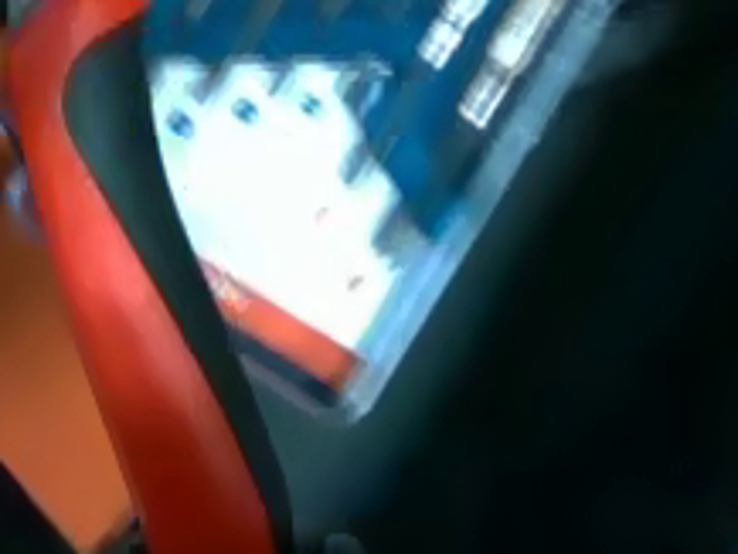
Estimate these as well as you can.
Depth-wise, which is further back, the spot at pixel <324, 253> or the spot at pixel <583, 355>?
the spot at pixel <583, 355>
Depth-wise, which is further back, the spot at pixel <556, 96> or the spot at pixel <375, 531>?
the spot at pixel <375, 531>
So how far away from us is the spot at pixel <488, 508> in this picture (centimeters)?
about 23.5 cm
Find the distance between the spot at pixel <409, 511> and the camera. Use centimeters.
about 23.6 cm
